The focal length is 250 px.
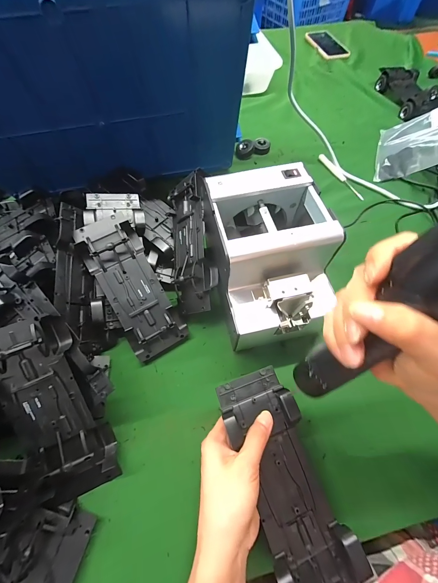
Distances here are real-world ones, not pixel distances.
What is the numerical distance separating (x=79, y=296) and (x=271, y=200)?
11.01 inches

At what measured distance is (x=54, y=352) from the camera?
9.84 inches

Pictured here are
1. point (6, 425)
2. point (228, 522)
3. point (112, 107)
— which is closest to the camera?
point (228, 522)

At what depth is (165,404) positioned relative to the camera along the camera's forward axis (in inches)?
12.56

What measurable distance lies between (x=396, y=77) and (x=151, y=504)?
0.992 m

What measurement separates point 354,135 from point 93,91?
544 millimetres

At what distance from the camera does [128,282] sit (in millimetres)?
331

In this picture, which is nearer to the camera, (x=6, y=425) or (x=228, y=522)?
(x=228, y=522)

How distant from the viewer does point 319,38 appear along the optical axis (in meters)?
0.794

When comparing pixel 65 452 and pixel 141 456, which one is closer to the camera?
pixel 65 452

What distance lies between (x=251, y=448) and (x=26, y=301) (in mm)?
281

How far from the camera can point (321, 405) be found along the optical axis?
0.314 meters

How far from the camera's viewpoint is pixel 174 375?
333mm

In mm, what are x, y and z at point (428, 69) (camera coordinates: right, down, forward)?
(572, -609, 681)

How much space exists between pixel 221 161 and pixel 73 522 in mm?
544

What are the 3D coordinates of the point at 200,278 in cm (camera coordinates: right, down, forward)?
(-2.4, -1.7, 32.1)

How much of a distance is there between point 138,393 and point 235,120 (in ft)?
1.421

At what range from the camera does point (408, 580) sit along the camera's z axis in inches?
9.57

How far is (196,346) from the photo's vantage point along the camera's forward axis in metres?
0.347

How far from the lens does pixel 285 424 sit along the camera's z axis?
0.277 m

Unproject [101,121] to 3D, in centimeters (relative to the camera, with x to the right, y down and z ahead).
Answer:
(-16.5, -23.9, 33.9)

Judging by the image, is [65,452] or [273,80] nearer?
[65,452]

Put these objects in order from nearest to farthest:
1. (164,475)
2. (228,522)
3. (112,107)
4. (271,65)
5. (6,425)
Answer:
(228,522) < (6,425) < (164,475) < (112,107) < (271,65)
